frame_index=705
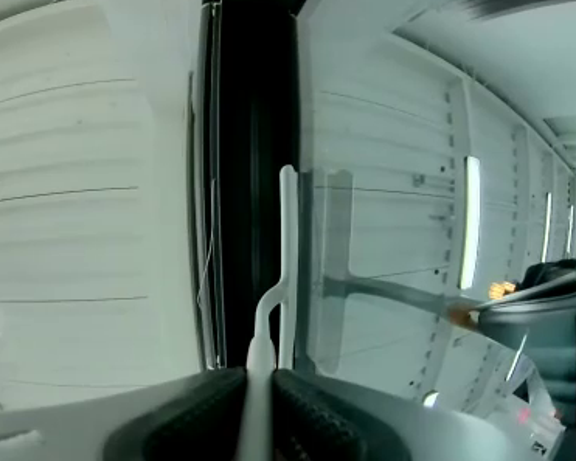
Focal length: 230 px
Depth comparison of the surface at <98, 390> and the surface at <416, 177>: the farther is the surface at <416, 177>.
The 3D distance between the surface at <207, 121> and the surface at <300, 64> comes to 9.0 inches.
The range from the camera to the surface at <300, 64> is 17.3 inches.
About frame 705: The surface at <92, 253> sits 45.3 inches from the camera.
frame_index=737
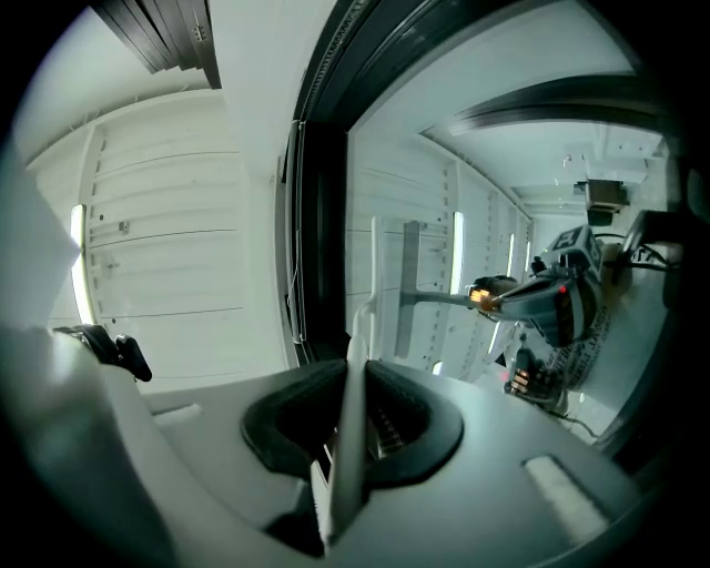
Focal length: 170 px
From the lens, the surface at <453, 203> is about 87.8 inches away.
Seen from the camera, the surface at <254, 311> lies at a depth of 50.1 inches.
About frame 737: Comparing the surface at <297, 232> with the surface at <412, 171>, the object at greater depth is the surface at <412, 171>.
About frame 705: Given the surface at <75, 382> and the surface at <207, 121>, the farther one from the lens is the surface at <75, 382>.
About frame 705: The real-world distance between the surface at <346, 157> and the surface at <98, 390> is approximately 99.0 inches.
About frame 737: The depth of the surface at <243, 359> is 54.9 inches.
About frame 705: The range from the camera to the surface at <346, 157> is 65.0 inches.
